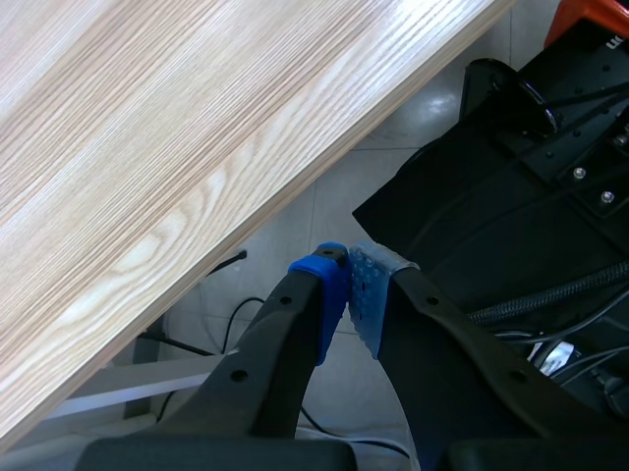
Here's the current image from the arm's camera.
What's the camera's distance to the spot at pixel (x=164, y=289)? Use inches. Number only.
8.2
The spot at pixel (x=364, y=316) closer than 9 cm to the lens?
no
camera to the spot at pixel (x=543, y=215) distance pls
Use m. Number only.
0.351
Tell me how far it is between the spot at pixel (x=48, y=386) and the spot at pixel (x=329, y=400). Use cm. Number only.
75.2
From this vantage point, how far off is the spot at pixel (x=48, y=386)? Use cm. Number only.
22.3
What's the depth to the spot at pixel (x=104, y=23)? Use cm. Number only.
26.8
